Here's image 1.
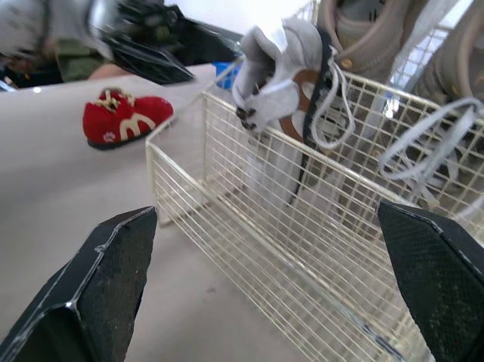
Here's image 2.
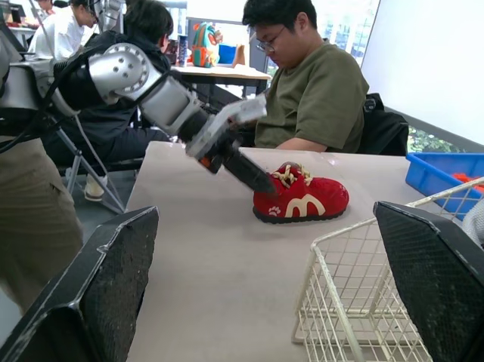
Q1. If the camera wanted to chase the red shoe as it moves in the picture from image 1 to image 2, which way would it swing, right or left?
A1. right

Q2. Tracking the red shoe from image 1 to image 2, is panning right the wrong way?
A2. no

